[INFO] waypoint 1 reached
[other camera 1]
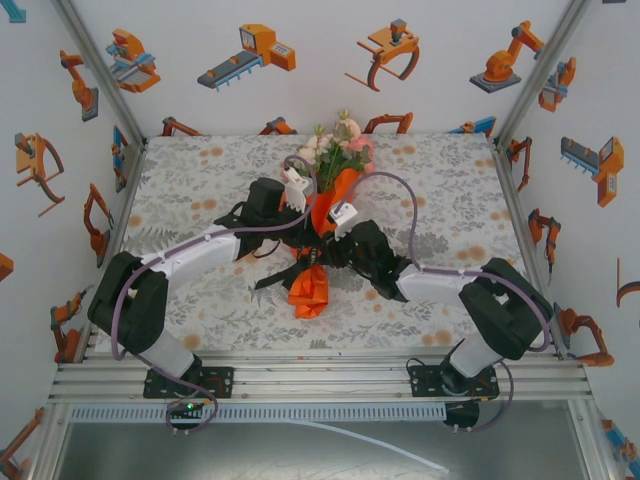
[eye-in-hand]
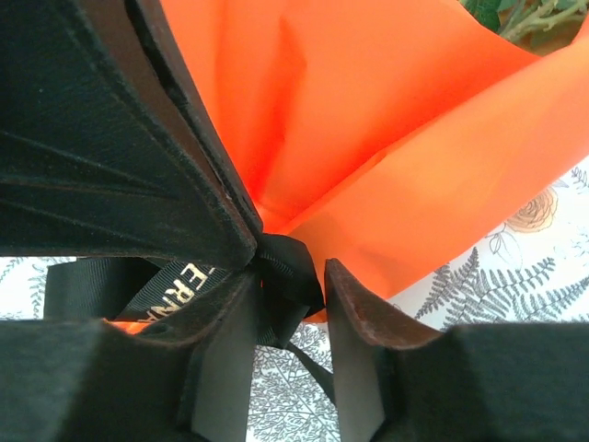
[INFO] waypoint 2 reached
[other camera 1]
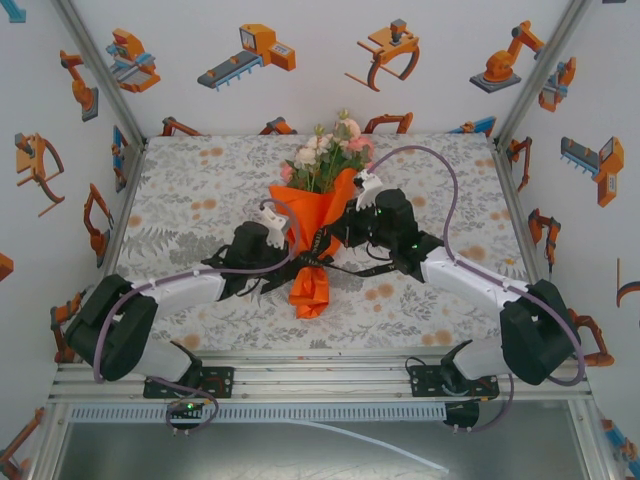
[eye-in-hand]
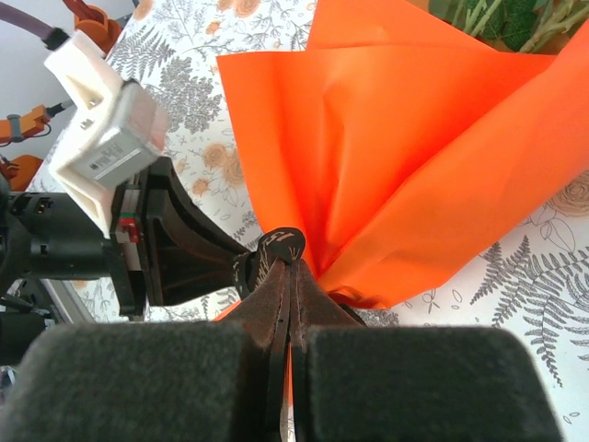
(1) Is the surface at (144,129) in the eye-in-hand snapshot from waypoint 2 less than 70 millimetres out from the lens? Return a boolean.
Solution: false
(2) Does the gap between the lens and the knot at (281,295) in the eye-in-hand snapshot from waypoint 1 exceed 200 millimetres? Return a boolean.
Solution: false
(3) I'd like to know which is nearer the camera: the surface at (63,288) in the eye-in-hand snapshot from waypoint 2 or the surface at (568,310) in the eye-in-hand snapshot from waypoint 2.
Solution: the surface at (568,310) in the eye-in-hand snapshot from waypoint 2
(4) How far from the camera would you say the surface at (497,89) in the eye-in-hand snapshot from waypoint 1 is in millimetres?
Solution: 160 millimetres
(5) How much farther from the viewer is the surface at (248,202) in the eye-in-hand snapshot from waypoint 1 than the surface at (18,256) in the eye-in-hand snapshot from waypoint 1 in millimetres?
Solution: 24 millimetres
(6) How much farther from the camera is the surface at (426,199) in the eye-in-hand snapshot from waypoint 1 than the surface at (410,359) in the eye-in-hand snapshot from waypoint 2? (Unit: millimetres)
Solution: 128 millimetres
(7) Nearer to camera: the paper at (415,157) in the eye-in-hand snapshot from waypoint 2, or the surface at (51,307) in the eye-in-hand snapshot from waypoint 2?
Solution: the paper at (415,157) in the eye-in-hand snapshot from waypoint 2
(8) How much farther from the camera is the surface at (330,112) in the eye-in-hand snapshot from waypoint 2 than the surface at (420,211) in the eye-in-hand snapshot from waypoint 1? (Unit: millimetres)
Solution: 86 millimetres
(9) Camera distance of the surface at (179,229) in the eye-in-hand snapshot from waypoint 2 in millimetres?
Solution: 229 millimetres
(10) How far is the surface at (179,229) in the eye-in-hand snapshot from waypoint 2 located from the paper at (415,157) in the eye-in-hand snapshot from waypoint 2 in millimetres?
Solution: 161 millimetres
